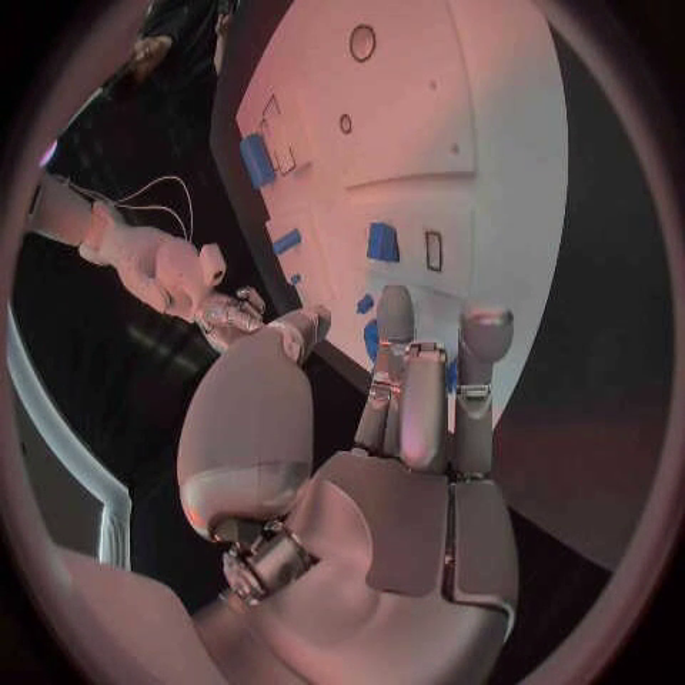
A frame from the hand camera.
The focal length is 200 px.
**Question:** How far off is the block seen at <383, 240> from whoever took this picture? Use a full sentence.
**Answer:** From the lens, the block seen at <383, 240> is about 13.5 centimetres away.

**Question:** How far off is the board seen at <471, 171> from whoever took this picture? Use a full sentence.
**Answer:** From the lens, the board seen at <471, 171> is about 7.5 centimetres away.

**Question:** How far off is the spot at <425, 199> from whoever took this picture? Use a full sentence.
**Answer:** From the lens, the spot at <425, 199> is about 10.8 centimetres away.

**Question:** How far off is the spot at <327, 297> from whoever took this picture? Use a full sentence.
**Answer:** From the lens, the spot at <327, 297> is about 29.7 centimetres away.

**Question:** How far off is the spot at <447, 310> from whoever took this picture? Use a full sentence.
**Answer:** From the lens, the spot at <447, 310> is about 14.5 centimetres away.

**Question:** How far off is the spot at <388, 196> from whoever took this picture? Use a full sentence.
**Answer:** From the lens, the spot at <388, 196> is about 12.9 centimetres away.

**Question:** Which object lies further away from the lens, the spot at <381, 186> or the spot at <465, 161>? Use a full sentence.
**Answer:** Of the two, the spot at <381, 186> and the spot at <465, 161>, the farther is the spot at <381, 186>.

